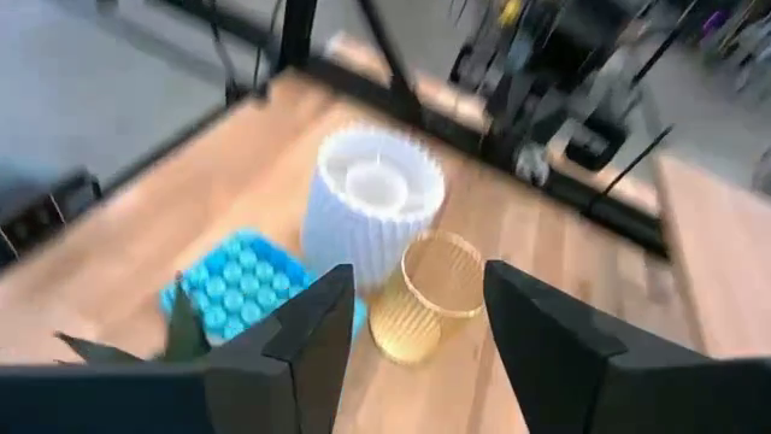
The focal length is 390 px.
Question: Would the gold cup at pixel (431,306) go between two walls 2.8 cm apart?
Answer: No.

